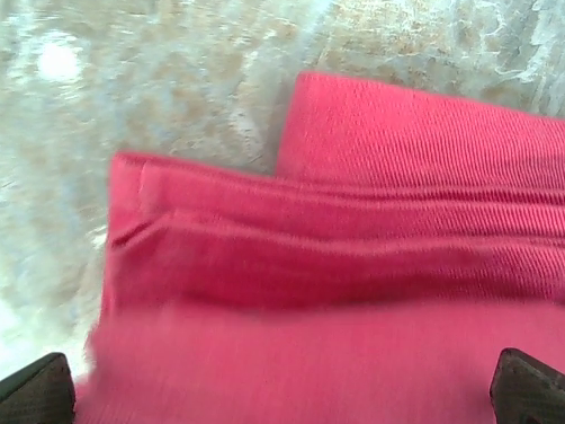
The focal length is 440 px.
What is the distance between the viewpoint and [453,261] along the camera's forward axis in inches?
5.77

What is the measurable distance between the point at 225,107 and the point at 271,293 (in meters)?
0.063

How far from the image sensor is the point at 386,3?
0.141 meters

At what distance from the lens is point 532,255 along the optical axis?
0.146m

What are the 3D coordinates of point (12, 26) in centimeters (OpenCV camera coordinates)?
(-8.0, -5.5, 12.9)

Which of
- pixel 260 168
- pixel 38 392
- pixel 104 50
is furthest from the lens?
pixel 260 168

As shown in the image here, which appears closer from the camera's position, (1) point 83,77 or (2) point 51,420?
(2) point 51,420

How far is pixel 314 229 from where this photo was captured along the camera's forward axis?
14.9 centimetres

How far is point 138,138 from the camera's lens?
14.7 centimetres

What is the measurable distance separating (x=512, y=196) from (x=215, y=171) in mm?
103

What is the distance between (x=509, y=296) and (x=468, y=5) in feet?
0.315

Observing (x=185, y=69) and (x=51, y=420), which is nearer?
(x=51, y=420)

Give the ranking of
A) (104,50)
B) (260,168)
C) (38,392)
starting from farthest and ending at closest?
1. (260,168)
2. (104,50)
3. (38,392)

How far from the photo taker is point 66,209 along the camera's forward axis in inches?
6.05

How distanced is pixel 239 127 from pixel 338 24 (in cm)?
4.6

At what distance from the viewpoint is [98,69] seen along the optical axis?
137mm

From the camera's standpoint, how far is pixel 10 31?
12.9cm

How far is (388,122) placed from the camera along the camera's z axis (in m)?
0.150

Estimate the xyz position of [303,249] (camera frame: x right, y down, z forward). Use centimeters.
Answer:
(0.7, 1.2, 14.5)

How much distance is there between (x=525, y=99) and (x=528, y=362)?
11.1cm

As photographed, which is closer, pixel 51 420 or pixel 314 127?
pixel 51 420

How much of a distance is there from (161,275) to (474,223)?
0.106 metres

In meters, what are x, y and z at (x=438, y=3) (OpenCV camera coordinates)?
(0.050, -0.066, 0.143)
